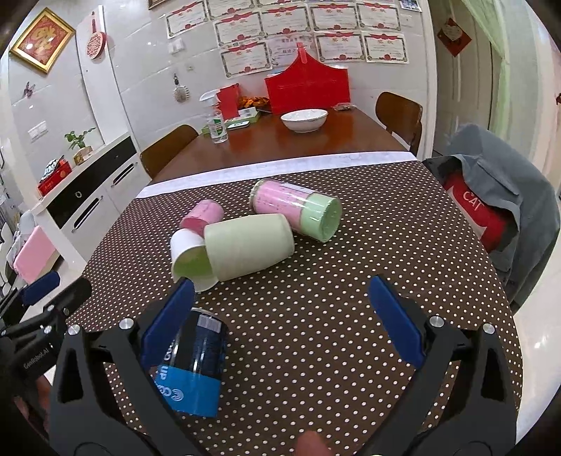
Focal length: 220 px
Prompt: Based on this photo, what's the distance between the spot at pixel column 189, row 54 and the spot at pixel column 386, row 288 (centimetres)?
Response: 148 centimeters.

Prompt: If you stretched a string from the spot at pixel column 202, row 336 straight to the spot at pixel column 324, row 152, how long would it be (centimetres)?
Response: 52 centimeters.

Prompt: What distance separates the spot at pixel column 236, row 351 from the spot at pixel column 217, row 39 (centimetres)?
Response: 143 centimeters.

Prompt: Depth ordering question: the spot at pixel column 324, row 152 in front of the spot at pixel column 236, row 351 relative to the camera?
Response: No.

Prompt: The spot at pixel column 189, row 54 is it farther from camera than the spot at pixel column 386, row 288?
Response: Yes.

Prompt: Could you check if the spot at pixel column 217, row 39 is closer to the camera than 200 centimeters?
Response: Yes.

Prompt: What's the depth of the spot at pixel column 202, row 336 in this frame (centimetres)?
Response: 18 centimeters.

